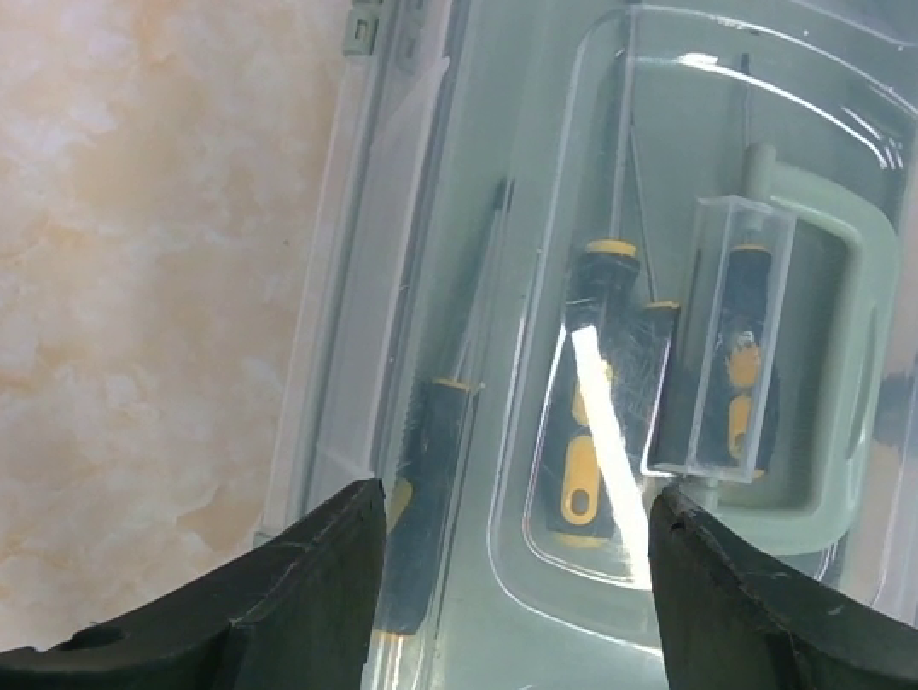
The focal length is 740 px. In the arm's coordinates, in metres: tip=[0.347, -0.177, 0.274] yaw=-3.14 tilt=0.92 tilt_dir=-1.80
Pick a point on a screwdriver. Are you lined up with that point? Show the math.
Screwdriver: pixel (435, 436)
Spot straight below the gripper: (437, 478)
Gap right in the image: about 0.000 m
Gap up in the image: about 0.013 m
Image right, in the arm's axes = (cos(yaw), sin(yaw)) = (cos(-3.14), sin(-3.14)) = (-1.000, -0.002)
Image up, in the arm's axes = (-sin(yaw), cos(yaw)) = (0.002, -1.000)
Move = gap right * image right + gap up * image up = 0.000 * (-1.000, -0.002) + 0.013 * (0.002, -1.000) = (0.000, -0.013) m
Goal = tip + move = (0.347, -0.177) + (0.000, -0.013) = (0.347, -0.190) m
Length of the move = sqrt(0.000^2 + (-0.013)^2) = 0.013 m
Lined up (within 0.02 m)? 0.013 < 0.02, so yes
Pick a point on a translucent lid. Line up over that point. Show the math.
Translucent lid: pixel (645, 286)
Spot straight below the gripper: (437, 478)
Gap right in the image: about 0.064 m
Gap up in the image: about 0.060 m
Image right, in the arm's axes = (cos(yaw), sin(yaw)) = (cos(-3.14), sin(-3.14)) = (-1.000, -0.002)
Image up, in the arm's axes = (-sin(yaw), cos(yaw)) = (0.002, -1.000)
Move = gap right * image right + gap up * image up = 0.064 * (-1.000, -0.002) + 0.060 * (0.002, -1.000) = (-0.064, -0.060) m
Goal = tip + move = (0.347, -0.177) + (-0.064, -0.060) = (0.283, -0.237) m
Length of the move = sqrt((-0.064)^2 + (-0.060)^2) = 0.088 m
Lined up already (within 0.02 m)? 0.088 >= 0.02, so no
